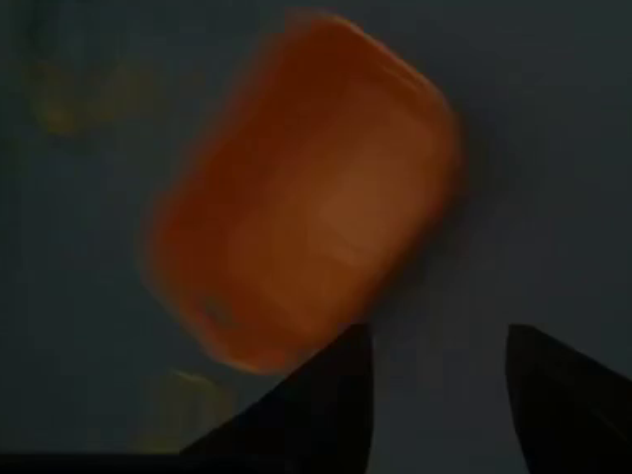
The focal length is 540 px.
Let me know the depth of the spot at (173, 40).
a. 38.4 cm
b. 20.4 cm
a
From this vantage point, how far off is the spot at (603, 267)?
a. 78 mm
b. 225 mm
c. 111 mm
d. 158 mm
b
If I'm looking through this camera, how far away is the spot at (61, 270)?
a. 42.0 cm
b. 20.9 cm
a
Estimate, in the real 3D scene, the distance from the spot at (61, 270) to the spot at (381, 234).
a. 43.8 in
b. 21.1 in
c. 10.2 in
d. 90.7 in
c
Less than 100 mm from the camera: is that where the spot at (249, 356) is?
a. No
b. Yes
a
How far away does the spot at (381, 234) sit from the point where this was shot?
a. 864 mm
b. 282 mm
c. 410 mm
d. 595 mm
b
